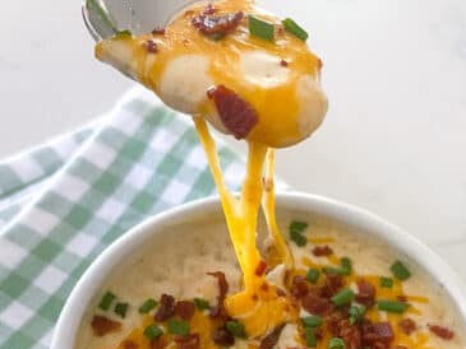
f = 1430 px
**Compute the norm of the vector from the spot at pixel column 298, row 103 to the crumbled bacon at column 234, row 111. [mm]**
17 mm

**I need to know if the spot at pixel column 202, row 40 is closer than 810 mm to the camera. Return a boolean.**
true

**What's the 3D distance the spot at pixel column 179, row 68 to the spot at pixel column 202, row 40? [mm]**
13 mm

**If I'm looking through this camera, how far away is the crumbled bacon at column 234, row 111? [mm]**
373 mm

